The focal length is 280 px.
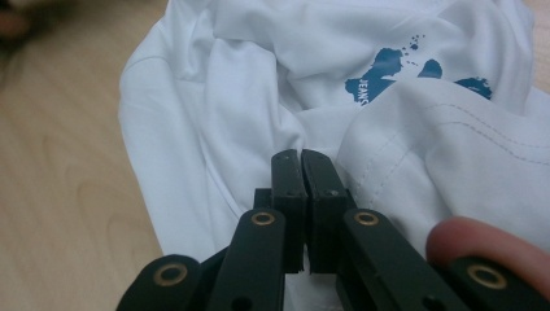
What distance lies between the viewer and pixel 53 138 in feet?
0.549

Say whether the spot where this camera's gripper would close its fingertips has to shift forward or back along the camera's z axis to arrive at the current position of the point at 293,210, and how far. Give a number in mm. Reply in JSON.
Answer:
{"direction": "back", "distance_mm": 36}

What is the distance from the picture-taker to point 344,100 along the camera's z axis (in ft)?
0.431

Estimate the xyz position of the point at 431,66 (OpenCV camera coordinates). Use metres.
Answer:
(0.068, -0.038, 0.121)

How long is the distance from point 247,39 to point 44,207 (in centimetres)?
14.2

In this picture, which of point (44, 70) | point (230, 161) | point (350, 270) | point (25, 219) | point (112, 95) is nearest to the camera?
point (350, 270)

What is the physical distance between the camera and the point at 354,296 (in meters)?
0.068

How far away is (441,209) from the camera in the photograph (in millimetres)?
89

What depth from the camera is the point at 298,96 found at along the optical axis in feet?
0.481

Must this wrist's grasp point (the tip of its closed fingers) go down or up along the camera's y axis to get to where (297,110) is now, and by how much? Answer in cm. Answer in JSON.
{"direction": "up", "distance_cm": 2.9}

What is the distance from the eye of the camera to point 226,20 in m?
0.161

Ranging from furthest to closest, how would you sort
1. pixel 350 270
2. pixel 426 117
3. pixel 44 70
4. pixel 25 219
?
pixel 44 70, pixel 25 219, pixel 426 117, pixel 350 270

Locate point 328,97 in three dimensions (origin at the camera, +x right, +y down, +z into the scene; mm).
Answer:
(26, -28, 136)

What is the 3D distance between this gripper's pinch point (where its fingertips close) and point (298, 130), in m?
0.020

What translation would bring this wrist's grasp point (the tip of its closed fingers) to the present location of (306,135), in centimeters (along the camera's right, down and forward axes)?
(0.5, -1.5, 1.2)

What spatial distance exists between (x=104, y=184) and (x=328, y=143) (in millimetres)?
118

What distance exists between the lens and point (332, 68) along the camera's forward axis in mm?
135

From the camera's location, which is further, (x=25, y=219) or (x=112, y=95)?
(x=112, y=95)

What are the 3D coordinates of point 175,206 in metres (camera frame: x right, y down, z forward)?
(-0.041, 0.021, 0.117)

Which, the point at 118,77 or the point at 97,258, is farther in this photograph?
the point at 118,77

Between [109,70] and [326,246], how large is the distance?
18.2 centimetres

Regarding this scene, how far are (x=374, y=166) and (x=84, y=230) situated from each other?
0.138 m

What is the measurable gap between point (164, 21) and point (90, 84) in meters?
0.063

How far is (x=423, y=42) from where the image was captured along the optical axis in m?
0.126

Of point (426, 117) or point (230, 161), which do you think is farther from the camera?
point (230, 161)

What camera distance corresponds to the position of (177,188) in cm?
12.3

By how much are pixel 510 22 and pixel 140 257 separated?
196mm
